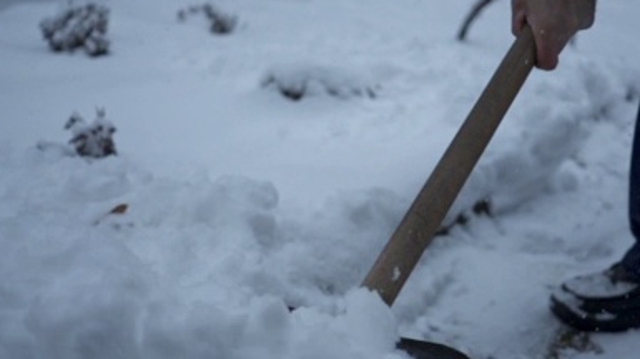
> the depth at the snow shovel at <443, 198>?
115.8 cm.
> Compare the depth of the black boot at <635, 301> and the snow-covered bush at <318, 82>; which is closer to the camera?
The black boot.
